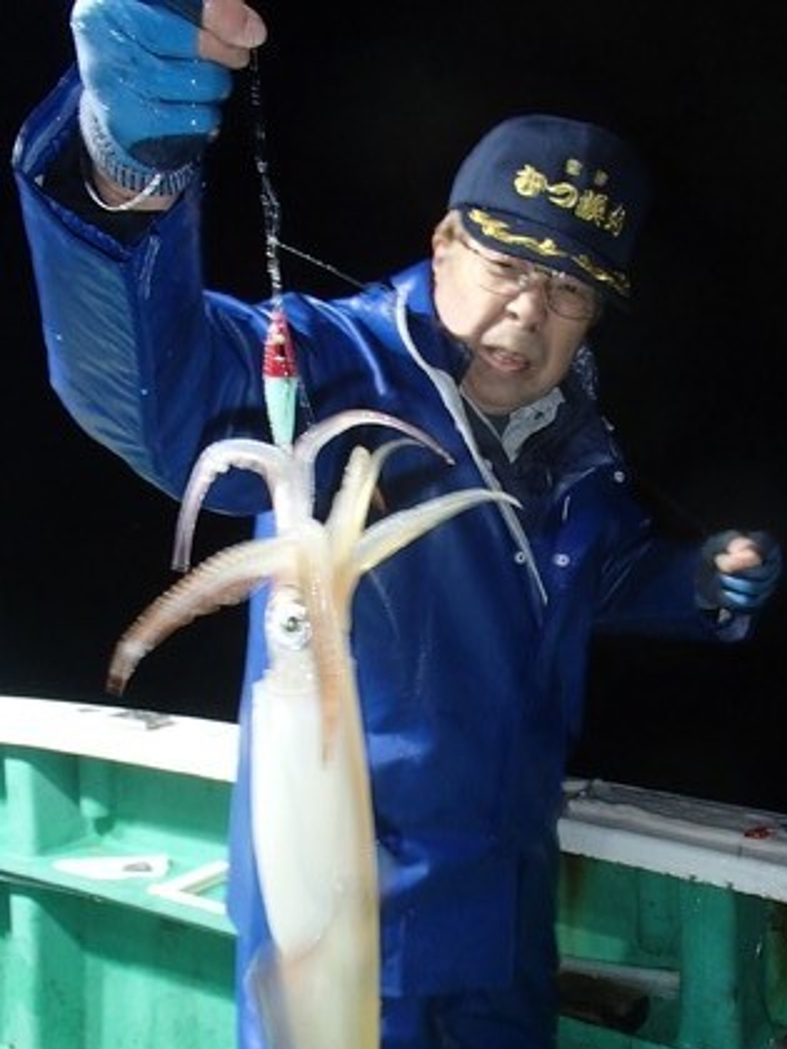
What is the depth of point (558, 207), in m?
0.860
